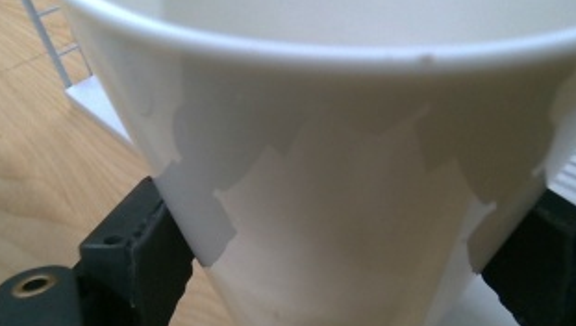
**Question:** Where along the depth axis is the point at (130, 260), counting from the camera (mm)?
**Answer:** About 64 millimetres

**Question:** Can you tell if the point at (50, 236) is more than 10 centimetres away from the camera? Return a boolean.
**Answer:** True

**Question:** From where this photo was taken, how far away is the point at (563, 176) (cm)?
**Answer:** About 20.3 centimetres

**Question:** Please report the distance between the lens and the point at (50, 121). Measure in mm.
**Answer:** About 261 millimetres

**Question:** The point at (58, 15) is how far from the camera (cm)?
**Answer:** About 35.9 centimetres

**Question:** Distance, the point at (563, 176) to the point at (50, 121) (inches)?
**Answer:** About 11.9 inches

